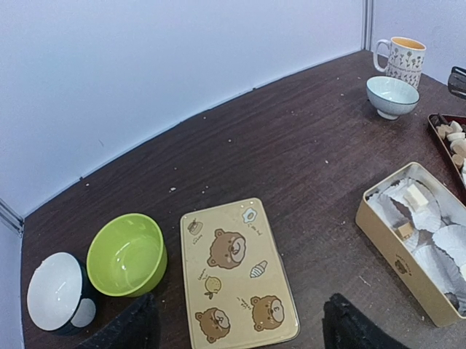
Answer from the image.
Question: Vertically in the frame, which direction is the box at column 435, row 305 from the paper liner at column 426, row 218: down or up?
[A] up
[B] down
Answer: [B] down

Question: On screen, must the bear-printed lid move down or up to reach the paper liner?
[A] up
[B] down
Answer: [A] up

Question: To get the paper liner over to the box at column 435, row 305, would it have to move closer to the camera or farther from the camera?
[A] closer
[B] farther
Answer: [A] closer

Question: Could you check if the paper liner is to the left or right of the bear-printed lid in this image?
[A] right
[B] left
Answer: [A] right

